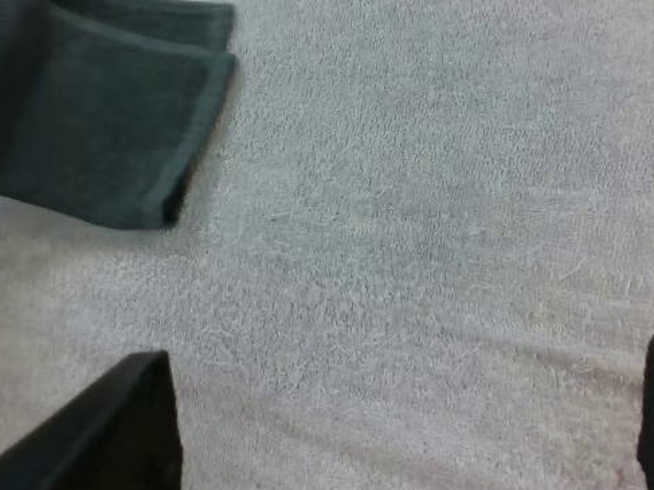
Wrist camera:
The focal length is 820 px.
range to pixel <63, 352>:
52.0 cm
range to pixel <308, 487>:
43.0 cm
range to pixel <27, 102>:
57.9 cm
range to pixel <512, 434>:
39.6 cm
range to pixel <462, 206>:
44.0 cm
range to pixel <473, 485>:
39.6 cm
